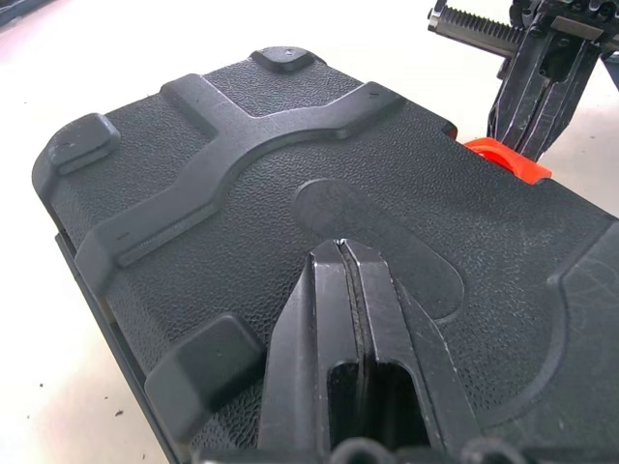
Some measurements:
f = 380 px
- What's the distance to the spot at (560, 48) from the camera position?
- 16.0 cm
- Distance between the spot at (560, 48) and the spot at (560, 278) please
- 11.0 cm
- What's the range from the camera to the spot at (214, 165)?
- 14.0 cm
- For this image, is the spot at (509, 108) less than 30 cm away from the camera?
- yes
